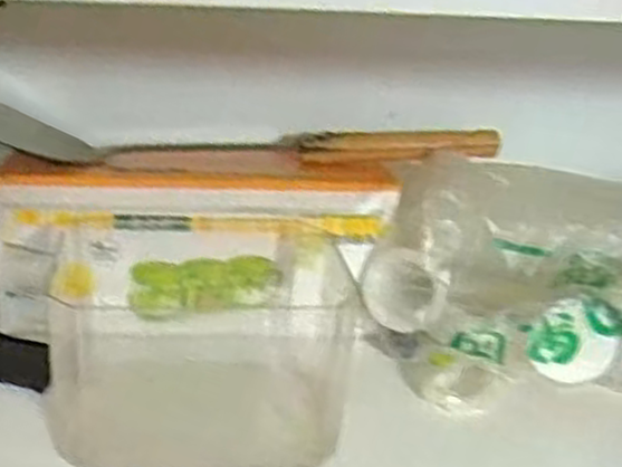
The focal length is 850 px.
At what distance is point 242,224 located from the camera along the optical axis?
56.3cm

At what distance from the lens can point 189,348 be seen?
0.558 metres

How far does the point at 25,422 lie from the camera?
0.510 meters

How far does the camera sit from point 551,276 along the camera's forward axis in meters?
0.585

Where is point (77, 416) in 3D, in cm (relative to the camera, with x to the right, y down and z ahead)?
(-14.8, 11.6, 52.5)

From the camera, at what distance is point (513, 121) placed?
751mm

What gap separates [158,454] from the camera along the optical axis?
525mm

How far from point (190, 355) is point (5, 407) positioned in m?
0.122

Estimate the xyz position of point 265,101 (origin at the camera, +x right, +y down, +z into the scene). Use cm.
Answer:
(-4.3, -12.4, 79.0)

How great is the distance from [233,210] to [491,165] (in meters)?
0.179

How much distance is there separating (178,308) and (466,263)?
194 millimetres

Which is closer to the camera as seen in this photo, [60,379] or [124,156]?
[60,379]

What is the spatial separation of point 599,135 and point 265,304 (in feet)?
1.042

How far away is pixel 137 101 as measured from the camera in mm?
736

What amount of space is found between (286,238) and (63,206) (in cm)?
15.1

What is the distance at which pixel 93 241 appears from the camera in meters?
0.557

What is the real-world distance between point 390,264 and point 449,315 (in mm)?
52

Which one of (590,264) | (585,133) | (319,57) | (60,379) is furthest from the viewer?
(319,57)

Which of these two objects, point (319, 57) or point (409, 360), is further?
point (319, 57)

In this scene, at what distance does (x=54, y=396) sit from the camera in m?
0.525

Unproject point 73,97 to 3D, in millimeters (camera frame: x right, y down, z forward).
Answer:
(-201, -115, 697)

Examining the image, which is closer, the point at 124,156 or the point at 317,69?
the point at 124,156

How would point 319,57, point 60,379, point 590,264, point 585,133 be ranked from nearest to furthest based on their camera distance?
1. point 60,379
2. point 590,264
3. point 585,133
4. point 319,57
